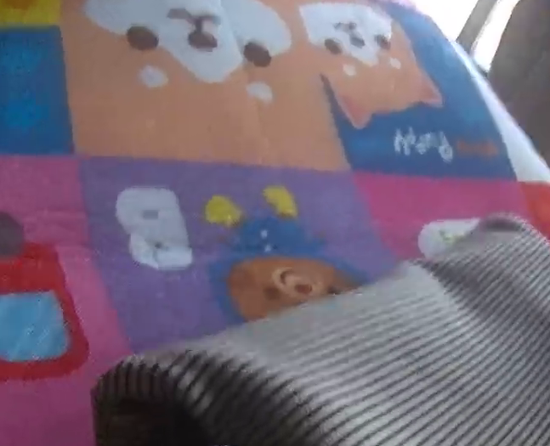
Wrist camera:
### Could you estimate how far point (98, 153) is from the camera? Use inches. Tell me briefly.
It's 13.2 inches away.

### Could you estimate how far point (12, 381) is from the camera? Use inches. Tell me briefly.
It's 8.8 inches away.

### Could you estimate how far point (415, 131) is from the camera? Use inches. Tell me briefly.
It's 19.9 inches away.

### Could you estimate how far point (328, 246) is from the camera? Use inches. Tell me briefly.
It's 15.2 inches away.

